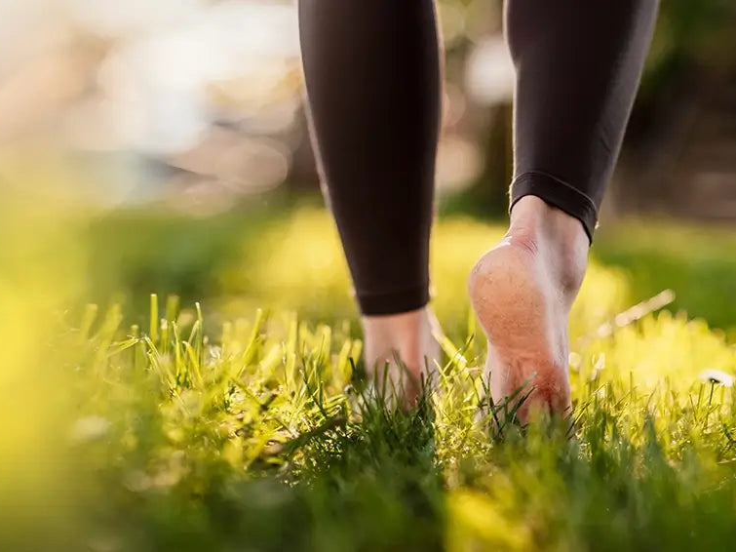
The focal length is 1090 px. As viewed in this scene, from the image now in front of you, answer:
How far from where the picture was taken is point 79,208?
1115mm

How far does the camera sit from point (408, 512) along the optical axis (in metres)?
0.78

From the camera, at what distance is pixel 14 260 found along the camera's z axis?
26.6 inches

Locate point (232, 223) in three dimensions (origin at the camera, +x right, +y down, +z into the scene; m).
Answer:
(-0.56, -0.22, 4.50)

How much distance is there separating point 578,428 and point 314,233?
2788 mm

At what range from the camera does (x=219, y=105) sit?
35.0 ft

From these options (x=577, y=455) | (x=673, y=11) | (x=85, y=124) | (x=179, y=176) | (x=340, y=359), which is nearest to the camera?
(x=577, y=455)

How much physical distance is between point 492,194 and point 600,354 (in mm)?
6762

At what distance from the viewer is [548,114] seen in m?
1.07

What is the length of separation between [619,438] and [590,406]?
7.6 inches

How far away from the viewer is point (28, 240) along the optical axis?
688 mm

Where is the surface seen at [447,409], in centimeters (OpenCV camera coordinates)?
(8, 13, 105)

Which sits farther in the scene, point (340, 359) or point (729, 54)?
point (729, 54)

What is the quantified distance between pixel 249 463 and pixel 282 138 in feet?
34.3

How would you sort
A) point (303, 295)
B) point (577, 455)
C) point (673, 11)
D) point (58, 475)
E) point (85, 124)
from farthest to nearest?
point (673, 11)
point (303, 295)
point (85, 124)
point (577, 455)
point (58, 475)

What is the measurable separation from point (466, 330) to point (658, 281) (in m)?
1.13

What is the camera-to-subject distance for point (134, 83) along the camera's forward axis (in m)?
7.46

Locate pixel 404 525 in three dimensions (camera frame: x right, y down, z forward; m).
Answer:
(0.02, 0.17, 0.75)

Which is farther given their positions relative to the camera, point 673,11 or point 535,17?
point 673,11

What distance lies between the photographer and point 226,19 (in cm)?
894

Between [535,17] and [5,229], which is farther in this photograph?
[535,17]

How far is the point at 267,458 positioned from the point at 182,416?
9 cm

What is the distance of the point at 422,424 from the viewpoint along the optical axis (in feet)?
3.29
